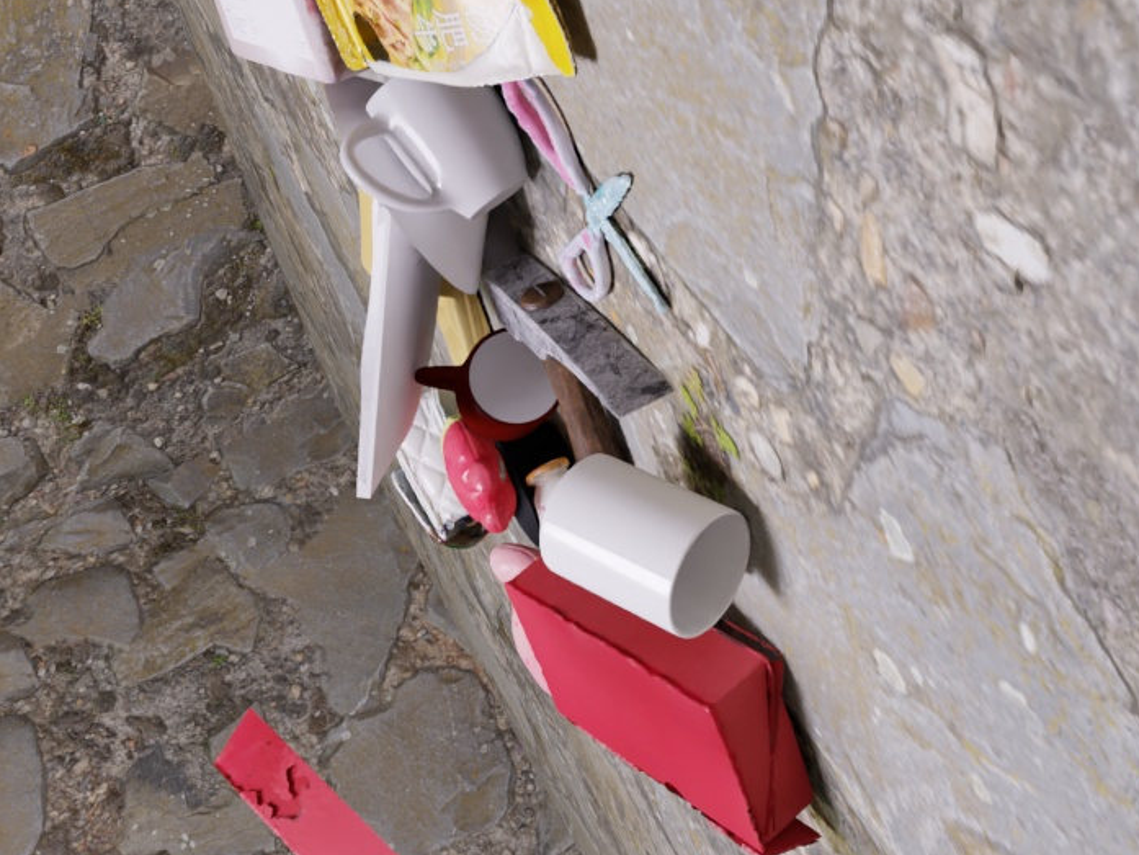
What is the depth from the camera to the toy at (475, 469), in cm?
115.8
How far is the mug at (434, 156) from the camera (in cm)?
89.1
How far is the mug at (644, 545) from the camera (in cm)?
84.2
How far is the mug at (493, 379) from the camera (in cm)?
109.4
